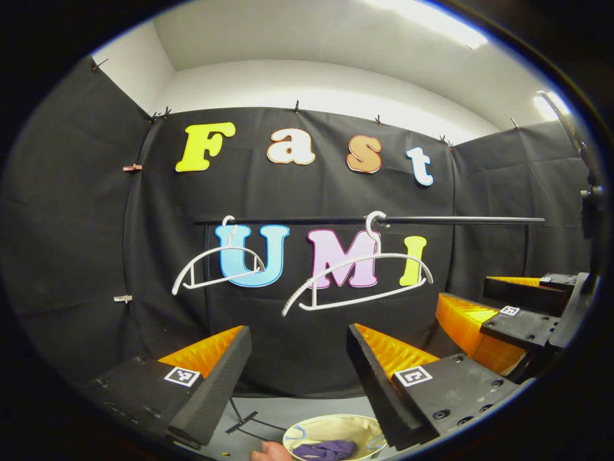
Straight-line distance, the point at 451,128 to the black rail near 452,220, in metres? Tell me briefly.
Estimated: 1.635 m.
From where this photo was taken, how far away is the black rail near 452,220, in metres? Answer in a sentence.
It's about 0.304 m away.
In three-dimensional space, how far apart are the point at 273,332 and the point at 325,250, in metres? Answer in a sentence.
That's roughly 0.487 m.
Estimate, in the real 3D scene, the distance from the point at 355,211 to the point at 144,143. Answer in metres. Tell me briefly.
Approximately 1.225 m.
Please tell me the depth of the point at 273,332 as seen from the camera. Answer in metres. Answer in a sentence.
The depth is 0.806 m.
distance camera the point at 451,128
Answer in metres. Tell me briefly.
Close to 1.199 m.
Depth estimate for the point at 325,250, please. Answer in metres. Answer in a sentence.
The depth is 0.869 m.
